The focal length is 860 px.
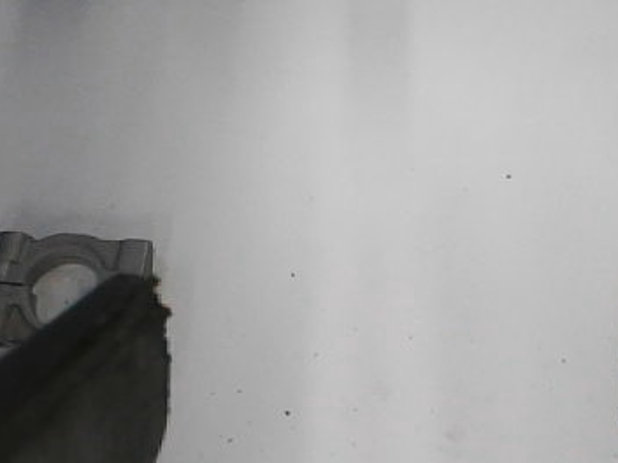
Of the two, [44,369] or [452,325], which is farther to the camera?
[452,325]

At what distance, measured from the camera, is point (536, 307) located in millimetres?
315

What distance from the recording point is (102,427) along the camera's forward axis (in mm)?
98

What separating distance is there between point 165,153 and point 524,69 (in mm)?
152

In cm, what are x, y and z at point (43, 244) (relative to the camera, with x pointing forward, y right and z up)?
(31.2, -9.1, -0.4)

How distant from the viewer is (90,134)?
1.117 ft

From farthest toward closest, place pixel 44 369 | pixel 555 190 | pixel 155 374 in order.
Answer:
pixel 555 190 > pixel 155 374 > pixel 44 369

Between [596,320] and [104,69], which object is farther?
[104,69]

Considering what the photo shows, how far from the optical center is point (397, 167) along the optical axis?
1.104 feet

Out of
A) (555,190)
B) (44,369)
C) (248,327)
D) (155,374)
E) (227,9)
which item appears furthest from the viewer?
(227,9)

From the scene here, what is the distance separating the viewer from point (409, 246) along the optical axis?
0.32 meters

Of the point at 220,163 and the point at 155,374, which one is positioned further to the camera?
the point at 220,163

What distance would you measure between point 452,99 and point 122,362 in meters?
0.27

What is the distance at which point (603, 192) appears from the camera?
1.095ft

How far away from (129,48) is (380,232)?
13.0 centimetres

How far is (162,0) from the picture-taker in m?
0.37

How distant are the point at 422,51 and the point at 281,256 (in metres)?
0.11

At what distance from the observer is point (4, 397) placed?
0.09 meters

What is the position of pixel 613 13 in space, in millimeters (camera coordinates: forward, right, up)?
(368, 136, 97)

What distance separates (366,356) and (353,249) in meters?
0.04

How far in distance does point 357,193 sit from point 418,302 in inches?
1.91

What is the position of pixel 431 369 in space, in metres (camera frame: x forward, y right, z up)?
(0.306, 0.043, -0.048)

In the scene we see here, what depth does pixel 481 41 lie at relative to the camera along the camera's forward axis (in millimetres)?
361
